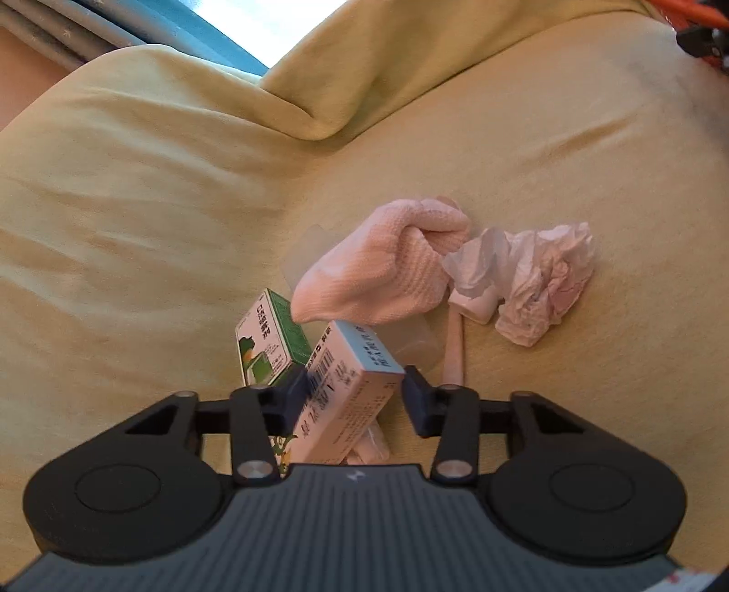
1. Distance of the white box at (343, 391) relative to point (582, 440)? (in cm) Number only.
8.9
2. Distance of point (311, 316) relative to the green box at (266, 339)? (in cm) Number only.
9.1
3. Distance of point (471, 182) relative to point (124, 356)? (in cm) Number only.
31.1
4. Distance of point (231, 339) relative to point (324, 412)? (in cm) Number only.
22.2
5. Would you say point (582, 440) or point (392, 278) is farther from the camera?
point (392, 278)
6. Is distance camera to point (471, 182) smaller than 10 centimeters? Answer yes or no.
no
7. what depth is the white box at (343, 391) at
(in cm) Number only.
12.9
8. How far away does the green box at (266, 339) sit from the point where this was shot? (in cm) Number only.
25.8
